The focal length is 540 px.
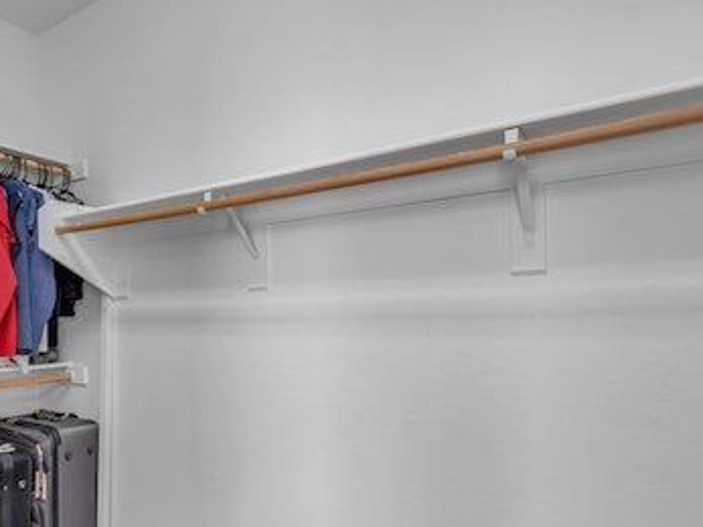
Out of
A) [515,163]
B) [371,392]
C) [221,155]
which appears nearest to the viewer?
[515,163]

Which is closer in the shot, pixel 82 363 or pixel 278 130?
pixel 278 130

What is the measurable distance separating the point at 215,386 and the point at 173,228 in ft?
2.04

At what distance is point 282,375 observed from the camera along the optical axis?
5.98ft

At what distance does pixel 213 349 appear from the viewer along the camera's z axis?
195 centimetres

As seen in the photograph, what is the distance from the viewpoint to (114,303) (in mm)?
2194

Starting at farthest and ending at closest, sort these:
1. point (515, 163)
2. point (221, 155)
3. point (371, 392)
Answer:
point (221, 155)
point (371, 392)
point (515, 163)

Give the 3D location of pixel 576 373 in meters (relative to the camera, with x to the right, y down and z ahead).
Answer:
(0.54, 0.29, 1.47)

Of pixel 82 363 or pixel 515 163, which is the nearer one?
pixel 515 163

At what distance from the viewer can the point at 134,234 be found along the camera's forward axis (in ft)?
6.76

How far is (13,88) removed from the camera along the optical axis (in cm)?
249

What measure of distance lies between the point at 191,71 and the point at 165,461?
1.56 meters

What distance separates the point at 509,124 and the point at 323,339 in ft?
2.71

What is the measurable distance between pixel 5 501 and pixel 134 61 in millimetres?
1898

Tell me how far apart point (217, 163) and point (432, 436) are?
1.23 metres

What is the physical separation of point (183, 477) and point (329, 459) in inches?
26.2

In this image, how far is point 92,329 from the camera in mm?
2268

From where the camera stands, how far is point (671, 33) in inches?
57.7

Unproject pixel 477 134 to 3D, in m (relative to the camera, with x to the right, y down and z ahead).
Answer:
(0.27, -0.29, 1.38)

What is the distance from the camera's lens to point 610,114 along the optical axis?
1.32 meters

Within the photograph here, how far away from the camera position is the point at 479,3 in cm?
166

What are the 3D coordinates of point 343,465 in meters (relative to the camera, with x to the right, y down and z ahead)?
(-0.03, 0.65, 1.70)

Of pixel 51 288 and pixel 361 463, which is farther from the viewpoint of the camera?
pixel 51 288
